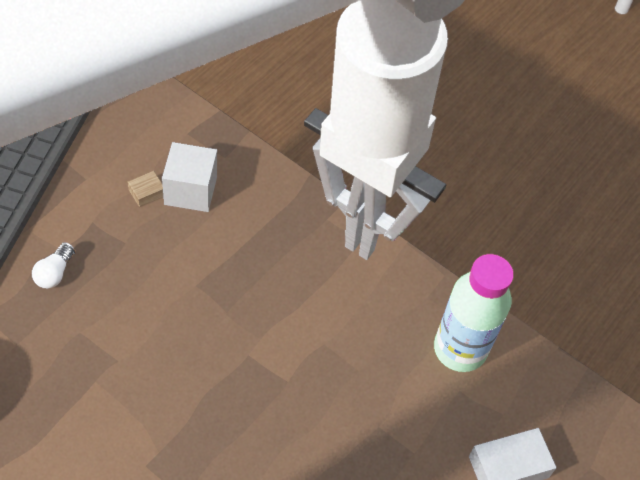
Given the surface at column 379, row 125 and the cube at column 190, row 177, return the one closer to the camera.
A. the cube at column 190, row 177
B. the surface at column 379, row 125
B
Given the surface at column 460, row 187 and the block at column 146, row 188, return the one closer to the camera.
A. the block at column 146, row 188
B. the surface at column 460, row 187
A
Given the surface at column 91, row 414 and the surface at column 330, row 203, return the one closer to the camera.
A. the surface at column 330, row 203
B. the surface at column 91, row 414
A
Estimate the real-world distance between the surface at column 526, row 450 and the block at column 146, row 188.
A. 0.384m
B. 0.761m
A
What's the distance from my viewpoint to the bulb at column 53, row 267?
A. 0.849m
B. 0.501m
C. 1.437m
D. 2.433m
A
